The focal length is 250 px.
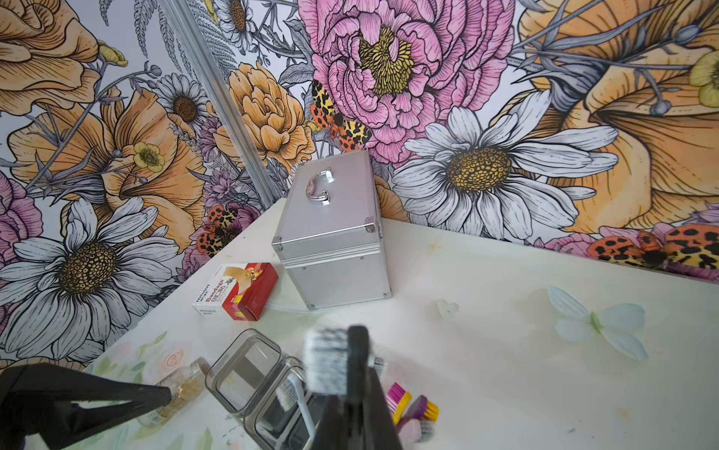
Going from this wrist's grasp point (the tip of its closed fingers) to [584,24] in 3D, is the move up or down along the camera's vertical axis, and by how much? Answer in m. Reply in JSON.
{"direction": "up", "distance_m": 0.267}

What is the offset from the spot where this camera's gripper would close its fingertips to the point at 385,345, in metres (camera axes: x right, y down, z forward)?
(0.051, 0.109, 0.297)

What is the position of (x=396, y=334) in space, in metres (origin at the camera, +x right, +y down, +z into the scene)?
(0.069, 0.146, 0.398)

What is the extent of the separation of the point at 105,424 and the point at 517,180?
0.551m

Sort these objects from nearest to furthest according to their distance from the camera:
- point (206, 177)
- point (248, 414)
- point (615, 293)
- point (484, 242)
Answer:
point (248, 414) < point (615, 293) < point (484, 242) < point (206, 177)

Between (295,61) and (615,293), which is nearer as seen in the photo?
(615,293)

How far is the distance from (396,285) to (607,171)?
33.9cm

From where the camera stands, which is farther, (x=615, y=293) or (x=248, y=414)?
(x=615, y=293)

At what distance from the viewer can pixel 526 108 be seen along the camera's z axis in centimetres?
35.0

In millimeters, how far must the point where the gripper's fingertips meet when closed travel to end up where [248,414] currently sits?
237

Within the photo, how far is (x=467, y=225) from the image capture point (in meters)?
0.523

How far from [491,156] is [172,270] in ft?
2.545

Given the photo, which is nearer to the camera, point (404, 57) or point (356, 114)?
point (404, 57)

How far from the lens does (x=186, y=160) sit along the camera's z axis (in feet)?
2.072

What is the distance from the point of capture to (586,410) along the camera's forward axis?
28.3 centimetres

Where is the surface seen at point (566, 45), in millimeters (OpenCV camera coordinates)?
(251, -207, 295)

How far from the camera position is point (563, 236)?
1.417ft

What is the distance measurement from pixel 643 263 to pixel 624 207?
10.6 cm

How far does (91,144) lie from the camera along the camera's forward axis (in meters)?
0.493

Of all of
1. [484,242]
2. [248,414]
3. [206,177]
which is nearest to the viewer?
[248,414]

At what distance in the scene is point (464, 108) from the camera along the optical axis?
1.290 ft

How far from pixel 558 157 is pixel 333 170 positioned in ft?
1.179

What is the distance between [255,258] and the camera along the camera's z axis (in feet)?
2.044

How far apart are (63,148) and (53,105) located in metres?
0.068

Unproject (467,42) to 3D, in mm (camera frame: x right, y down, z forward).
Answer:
(157, -244, 342)

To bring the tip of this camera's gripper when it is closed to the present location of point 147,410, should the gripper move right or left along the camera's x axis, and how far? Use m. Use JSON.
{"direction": "left", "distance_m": 0.155}

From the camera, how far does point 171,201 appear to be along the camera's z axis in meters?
0.625
